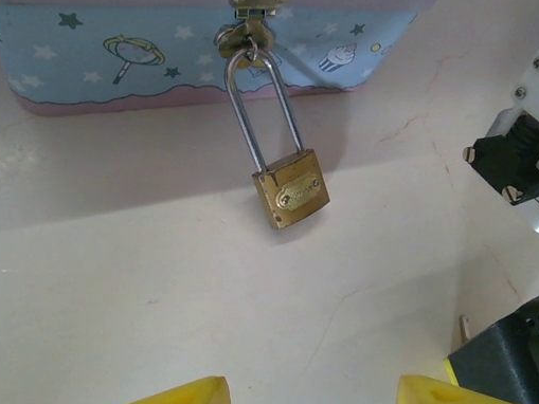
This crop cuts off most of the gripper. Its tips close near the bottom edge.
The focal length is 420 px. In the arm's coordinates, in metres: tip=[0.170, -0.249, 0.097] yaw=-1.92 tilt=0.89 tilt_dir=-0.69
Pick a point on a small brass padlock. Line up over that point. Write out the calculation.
Small brass padlock: pixel (290, 196)
Going straight down, the gripper lands at: (237, 394)
Error right in the picture ≈ 0.014 m
Error up in the picture ≈ 0.079 m
Picture right, in the arm's axes = (cos(yaw), sin(yaw)) = (cos(-1.92), sin(-1.92)) = (-0.342, -0.940)
Picture up, in the arm's axes = (-sin(yaw), cos(yaw)) = (0.940, -0.342)
Move = error right × picture right + error up × picture up = 0.014 × (-0.342, -0.940) + 0.079 × (0.940, -0.342) = (0.069, -0.040) m
Goal = tip + move = (0.170, -0.249) + (0.069, -0.040) = (0.239, -0.289) m
Distance to move = √(0.069² + (-0.040)²) = 0.080 m
Already lined up (within 0.02 m)? 0.080 ≥ 0.02, so no
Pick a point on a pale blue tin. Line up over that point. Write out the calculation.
Pale blue tin: pixel (127, 53)
Going straight down, the gripper lands at: (237, 394)
Error right in the picture ≈ -0.055 m
Error up in the picture ≈ 0.114 m
Picture right, in the arm's axes = (cos(yaw), sin(yaw)) = (cos(-1.92), sin(-1.92)) = (-0.342, -0.940)
Picture up, in the arm's axes = (-sin(yaw), cos(yaw)) = (0.940, -0.342)
Move = error right × picture right + error up × picture up = -0.055 × (-0.342, -0.940) + 0.114 × (0.940, -0.342) = (0.126, 0.013) m
Goal = tip + move = (0.170, -0.249) + (0.126, 0.013) = (0.296, -0.236) m
Distance to move = √(0.126² + 0.013²) = 0.127 m
Already lined up (within 0.02 m)? 0.127 ≥ 0.02, so no
